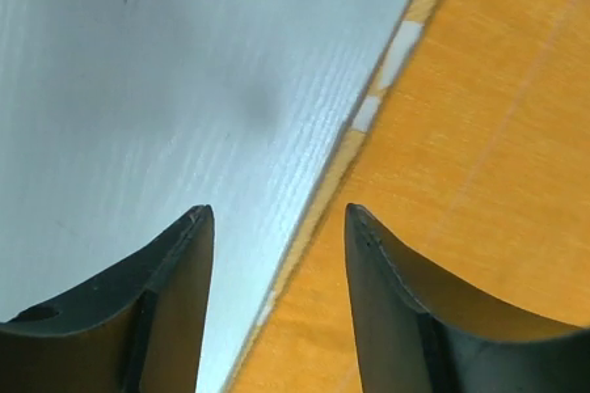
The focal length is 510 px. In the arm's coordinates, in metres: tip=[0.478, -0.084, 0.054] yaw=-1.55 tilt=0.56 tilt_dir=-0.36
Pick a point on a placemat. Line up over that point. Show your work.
Placemat: pixel (530, 126)
Spot straight below the gripper: (257, 176)
Gap right in the image ~ 0.103 m
Gap up in the image ~ 0.012 m
Image right, in the arm's axes = (cos(yaw), sin(yaw)) = (cos(-1.55), sin(-1.55)) = (0.021, -1.000)
Image up, in the arm's axes = (-sin(yaw), cos(yaw)) = (1.000, 0.021)
Move = gap right * image right + gap up * image up = 0.103 * (0.021, -1.000) + 0.012 * (1.000, 0.021) = (0.014, -0.103) m
Target = tip + move = (0.478, -0.084) + (0.014, -0.103) = (0.492, -0.187) m
Distance to move = sqrt(0.014**2 + (-0.103)**2) = 0.104 m
Already lined up (within 0.02 m)? 0.104 >= 0.02, so no
